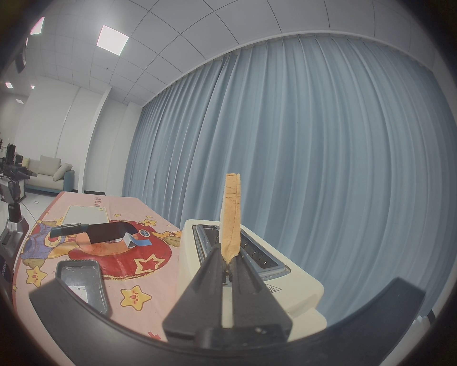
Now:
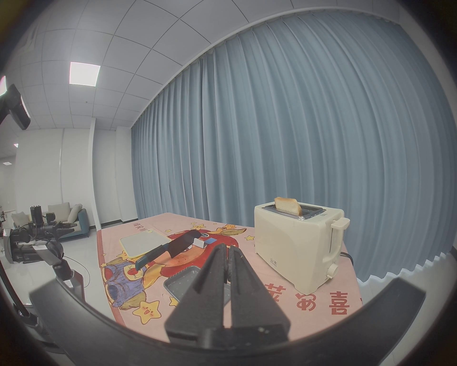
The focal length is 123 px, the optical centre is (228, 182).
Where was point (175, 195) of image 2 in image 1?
[158, 185]
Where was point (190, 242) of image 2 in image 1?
[121, 235]
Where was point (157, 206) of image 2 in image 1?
[139, 191]
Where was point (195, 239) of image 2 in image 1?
[126, 234]
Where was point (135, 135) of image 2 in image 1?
[143, 116]
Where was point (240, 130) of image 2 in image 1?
[238, 134]
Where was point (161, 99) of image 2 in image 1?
[176, 86]
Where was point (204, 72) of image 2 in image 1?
[223, 71]
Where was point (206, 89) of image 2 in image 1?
[219, 86]
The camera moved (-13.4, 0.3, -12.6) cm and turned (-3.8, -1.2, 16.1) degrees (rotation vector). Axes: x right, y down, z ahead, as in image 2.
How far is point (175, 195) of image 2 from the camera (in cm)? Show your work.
In image 1: (158, 185)
Lens distortion: too large to triangulate
Depth by eye ≈ 174.8 cm
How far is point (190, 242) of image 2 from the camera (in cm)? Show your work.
In image 1: (121, 235)
Lens distortion: too large to triangulate
Depth by eye ≈ 44.0 cm
